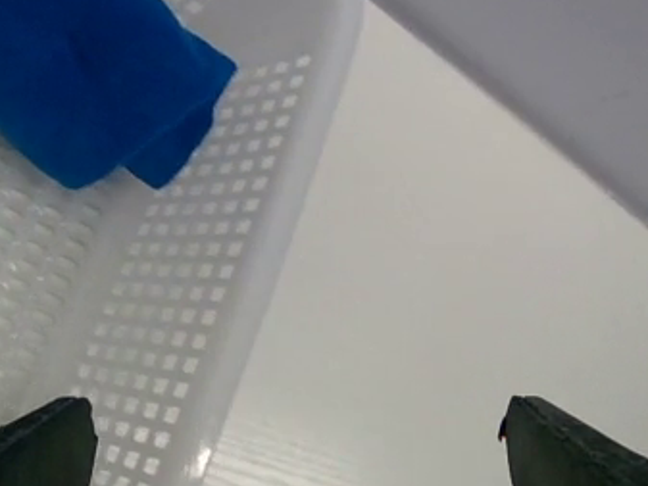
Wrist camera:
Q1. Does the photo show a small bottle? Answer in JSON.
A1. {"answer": false}

Q2. Would the white basket at <256, 223> be more than 17 cm from the camera in this shot? Answer in JSON.
A2. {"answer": true}

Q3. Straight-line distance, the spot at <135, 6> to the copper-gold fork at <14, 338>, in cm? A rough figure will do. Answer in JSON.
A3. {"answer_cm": null}

Q4. Is the gap between the camera and the spot at <281, 315> smaller than 100 cm? Answer in JSON.
A4. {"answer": true}

